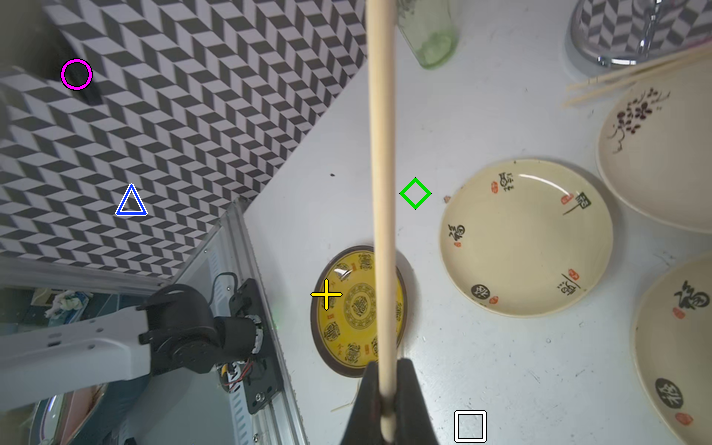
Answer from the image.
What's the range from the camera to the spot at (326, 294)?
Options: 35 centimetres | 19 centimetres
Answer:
35 centimetres
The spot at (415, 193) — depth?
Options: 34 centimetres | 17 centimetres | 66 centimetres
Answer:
34 centimetres
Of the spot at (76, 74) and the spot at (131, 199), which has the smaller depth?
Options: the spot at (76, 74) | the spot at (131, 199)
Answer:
the spot at (76, 74)
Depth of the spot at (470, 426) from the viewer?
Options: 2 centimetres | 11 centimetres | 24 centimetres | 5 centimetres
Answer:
24 centimetres
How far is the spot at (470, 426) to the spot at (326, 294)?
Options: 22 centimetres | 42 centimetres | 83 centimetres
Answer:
22 centimetres
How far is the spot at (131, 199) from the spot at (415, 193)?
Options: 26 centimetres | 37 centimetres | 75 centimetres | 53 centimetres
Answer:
53 centimetres
